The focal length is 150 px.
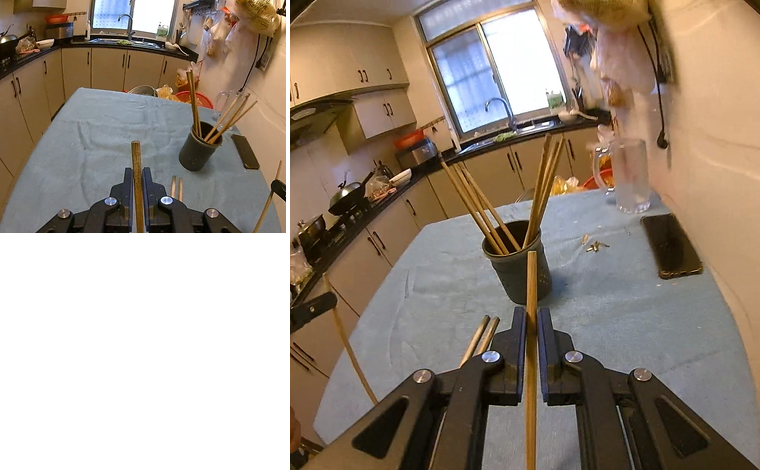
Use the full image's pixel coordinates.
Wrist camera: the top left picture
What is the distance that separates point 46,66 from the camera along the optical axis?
112.3cm

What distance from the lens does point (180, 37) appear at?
1.611m

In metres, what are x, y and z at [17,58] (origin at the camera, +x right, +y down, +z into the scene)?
(-1.008, -0.521, 0.827)

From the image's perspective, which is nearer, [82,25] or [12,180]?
[12,180]

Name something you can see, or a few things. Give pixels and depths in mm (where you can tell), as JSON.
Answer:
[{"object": "dark wooden chopstick", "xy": [136, 185]}, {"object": "blue-cloth table", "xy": [91, 132], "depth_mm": 391}, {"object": "dark grey utensil cup", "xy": [200, 148], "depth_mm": 302}, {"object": "wok", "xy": [3, 44]}, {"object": "black phone", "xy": [245, 152], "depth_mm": 432}]

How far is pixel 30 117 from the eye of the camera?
100.2 cm

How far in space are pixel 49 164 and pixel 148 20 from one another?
206.4 centimetres

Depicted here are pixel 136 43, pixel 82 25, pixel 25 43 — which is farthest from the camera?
pixel 82 25

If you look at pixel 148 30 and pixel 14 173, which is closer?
pixel 14 173

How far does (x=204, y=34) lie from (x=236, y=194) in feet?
4.480

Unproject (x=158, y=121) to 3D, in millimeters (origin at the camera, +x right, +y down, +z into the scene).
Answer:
(52, 15, 489)

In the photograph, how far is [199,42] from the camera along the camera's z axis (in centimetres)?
135.2

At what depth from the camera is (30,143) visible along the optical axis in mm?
1011

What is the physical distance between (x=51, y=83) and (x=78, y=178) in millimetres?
1366

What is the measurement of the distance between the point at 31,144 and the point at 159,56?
1461 millimetres

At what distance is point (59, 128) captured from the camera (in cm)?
37.9

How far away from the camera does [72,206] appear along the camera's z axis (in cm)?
21.7

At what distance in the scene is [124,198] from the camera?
0.231ft
